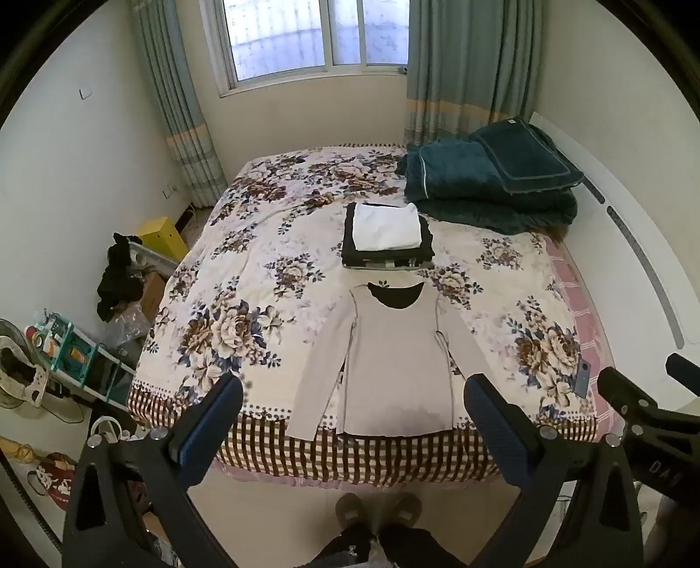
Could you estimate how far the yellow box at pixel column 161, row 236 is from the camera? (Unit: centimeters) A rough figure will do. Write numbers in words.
One hundred forty-one centimetres.
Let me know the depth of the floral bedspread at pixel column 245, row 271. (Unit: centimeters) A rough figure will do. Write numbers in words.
Ninety-four centimetres.
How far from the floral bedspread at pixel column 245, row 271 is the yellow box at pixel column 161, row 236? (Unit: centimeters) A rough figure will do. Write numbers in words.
One hundred three centimetres.
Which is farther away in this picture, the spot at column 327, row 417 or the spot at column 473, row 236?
The spot at column 473, row 236.
